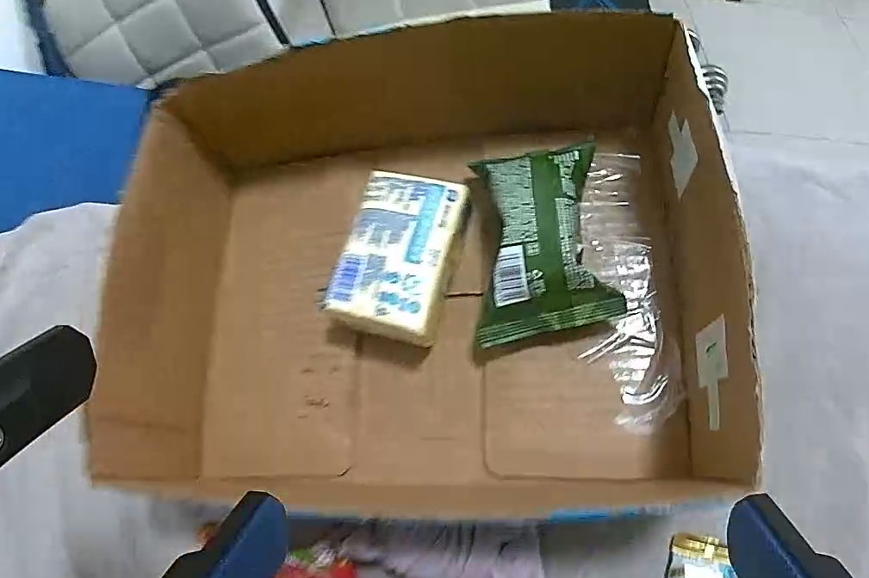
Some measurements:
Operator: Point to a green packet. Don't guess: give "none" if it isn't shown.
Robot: (540, 242)
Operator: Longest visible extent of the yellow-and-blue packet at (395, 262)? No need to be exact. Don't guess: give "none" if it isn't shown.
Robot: 4 in
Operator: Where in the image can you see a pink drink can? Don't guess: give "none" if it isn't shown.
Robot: none
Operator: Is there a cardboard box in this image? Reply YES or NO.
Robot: YES
